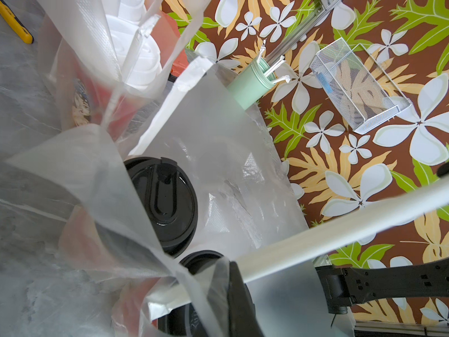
Question: Going by the picture from the wrist, should the gripper shift up or shift down to point at the long white straw @ (420, 199)? Use a full sentence.
Answer: In this camera frame, the fingers aim at the long white straw @ (420, 199) once they move up.

Question: How far away is the black lid @ (162, 184) from the hand's fingertips? Use a full sentence.
Answer: The Euclidean distance from the gripper fingertips to the black lid @ (162, 184) is 8.5 cm.

Question: Report the depth value at the long white straw @ (420, 199). Use a full sentence.
Answer: Seen from the camera, the long white straw @ (420, 199) lies at a depth of 8.0 cm.

